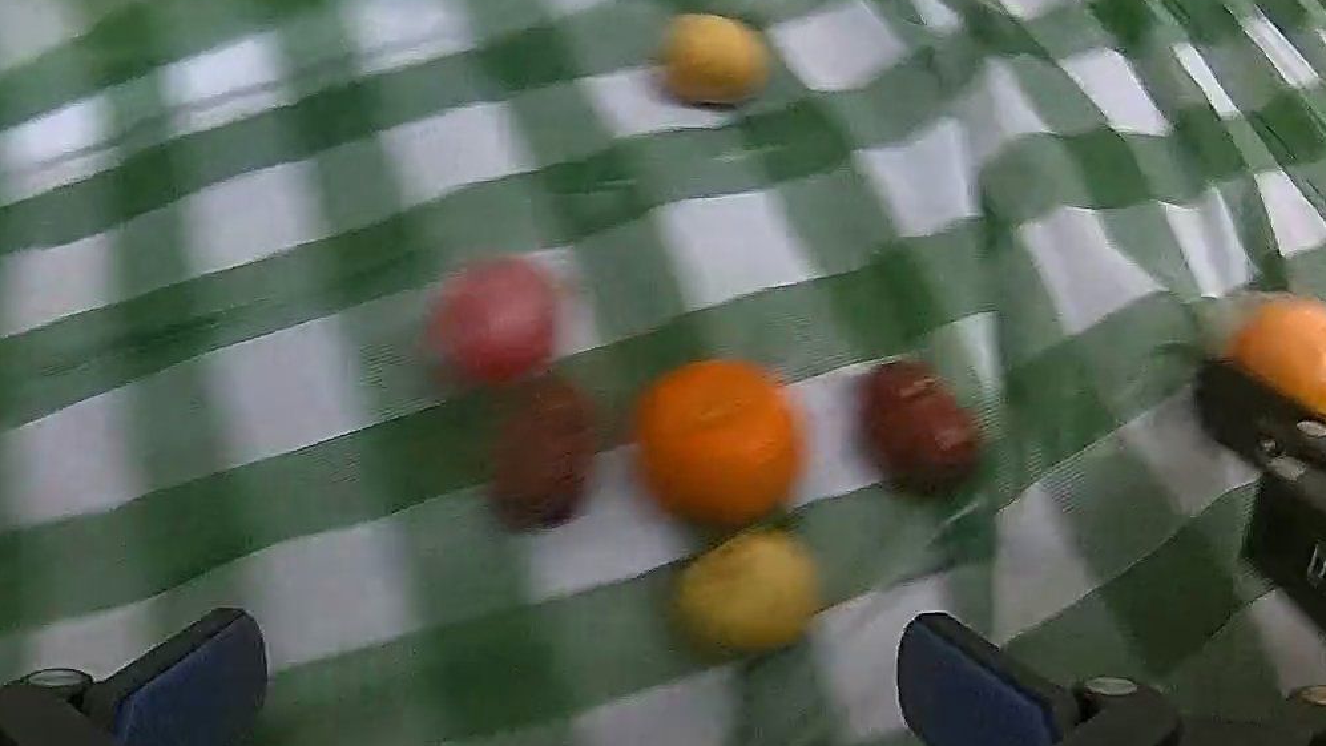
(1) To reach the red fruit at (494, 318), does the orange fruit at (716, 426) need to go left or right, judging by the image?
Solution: Left.
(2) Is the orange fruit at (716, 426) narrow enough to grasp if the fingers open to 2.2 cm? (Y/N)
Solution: N.
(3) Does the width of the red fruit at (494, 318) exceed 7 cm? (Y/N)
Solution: N.
